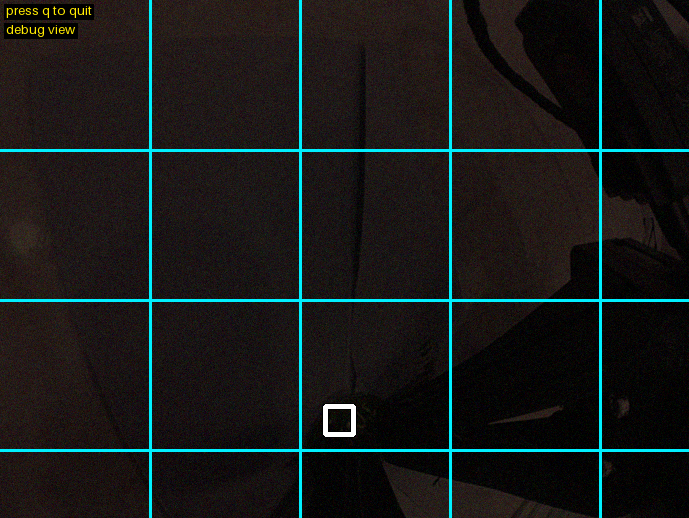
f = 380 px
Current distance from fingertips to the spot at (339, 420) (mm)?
Distance from the fingertips to the spot at (339, 420): 9 mm.
